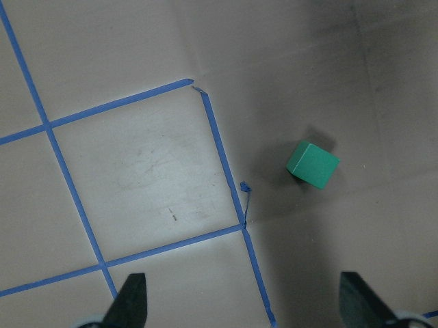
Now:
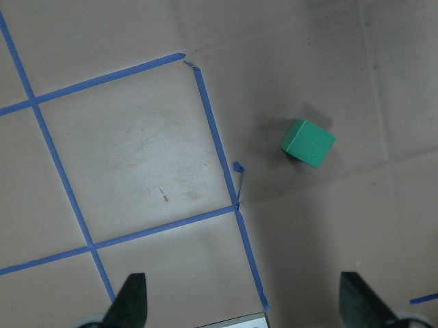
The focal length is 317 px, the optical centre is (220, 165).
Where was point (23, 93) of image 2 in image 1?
[38, 118]
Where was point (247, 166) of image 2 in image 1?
[253, 186]
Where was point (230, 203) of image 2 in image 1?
[237, 222]
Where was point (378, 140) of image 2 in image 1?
[381, 160]
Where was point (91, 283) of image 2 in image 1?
[102, 300]
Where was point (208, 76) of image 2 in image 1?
[215, 101]
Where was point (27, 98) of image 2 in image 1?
[41, 123]
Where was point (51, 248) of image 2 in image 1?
[64, 266]
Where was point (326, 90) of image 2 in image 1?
[330, 113]
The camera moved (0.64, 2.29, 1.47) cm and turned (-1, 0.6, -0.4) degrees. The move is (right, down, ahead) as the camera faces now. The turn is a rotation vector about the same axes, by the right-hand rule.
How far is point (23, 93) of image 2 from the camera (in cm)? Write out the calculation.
Same point in image 1: (38, 118)
Lens distortion: small
Corrected for the turn = (38, 118) rotated by (1, -0.6, 0.4) degrees = (33, 111)
Disparity in y = 111 − 93 = 18 px
Pixels from centre = 111 − 165 = -54 px
Depth = (focal length × move down − pixels from centre × move ahead) / disparity = (317 × 2.29 − (-54) × 1.47) / 18 = (725.93 − (-79.38)) / 18 = 805.31 / 18 = 44.7 cm
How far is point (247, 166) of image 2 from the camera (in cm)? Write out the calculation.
Same point in image 1: (253, 186)
Lens distortion: small
Corrected for the turn = (253, 186) rotated by (1, -0.6, 0.4) degrees = (249, 181)
Disparity in y = 181 − 166 = 15 px
Pixels from centre = 181 − 165 = 16 px
Depth = (focal length × move down − pixels from centre × move ahead) / disparity = (317 × 2.29 − 16 × 1.47) / 15 = (725.93 − 23.52) / 15 = 702.41 / 15 = 46.8 cm
